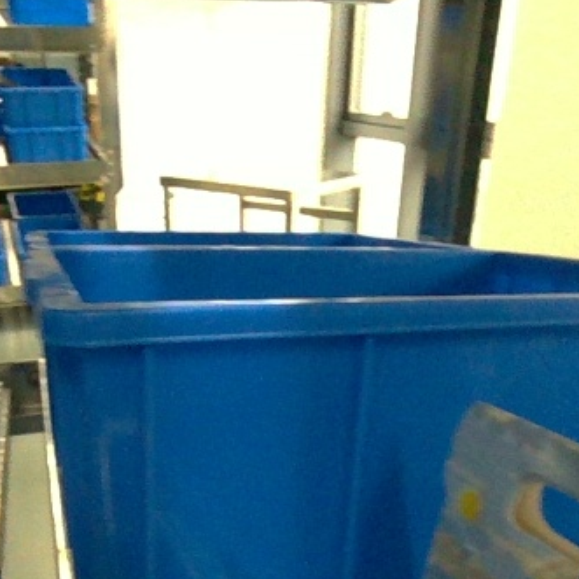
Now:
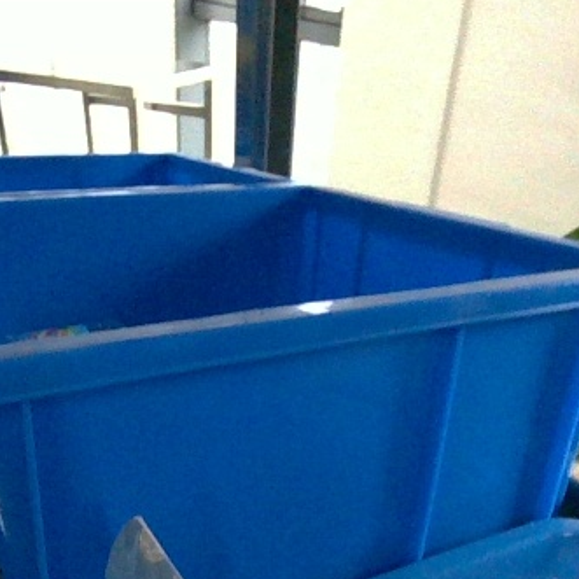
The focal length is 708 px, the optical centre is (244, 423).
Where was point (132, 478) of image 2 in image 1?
[425, 416]
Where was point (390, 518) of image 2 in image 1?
out of view
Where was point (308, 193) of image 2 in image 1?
[500, 257]
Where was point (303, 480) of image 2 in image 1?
hidden
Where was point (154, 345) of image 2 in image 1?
[460, 305]
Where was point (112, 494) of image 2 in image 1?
[409, 427]
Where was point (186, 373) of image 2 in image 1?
[476, 333]
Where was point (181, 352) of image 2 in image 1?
[478, 313]
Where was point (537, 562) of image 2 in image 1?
out of view
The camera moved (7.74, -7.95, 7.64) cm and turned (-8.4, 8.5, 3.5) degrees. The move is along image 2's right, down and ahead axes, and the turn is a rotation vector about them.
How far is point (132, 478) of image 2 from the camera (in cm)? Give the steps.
In image 1: (425, 416)
Lens distortion: small
With the camera's turn undone = (425, 416) rotated by (8.4, -8.5, -3.5) degrees = (314, 305)
Shift in x = 314 - 132 = 182 px
Pixels from centre = 314 - 244 = 70 px
Depth = (focal length × move right - pixels from centre × move ahead) / shift = (708 × 7.74 - 70 × 7.64) / 182 = (5479.92 - 534.8) / 182 = 4945.12 / 182 = 27.2 cm
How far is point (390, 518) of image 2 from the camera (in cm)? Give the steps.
In image 1: out of view, so can't triangulate
Depth ≈ 36.1 cm
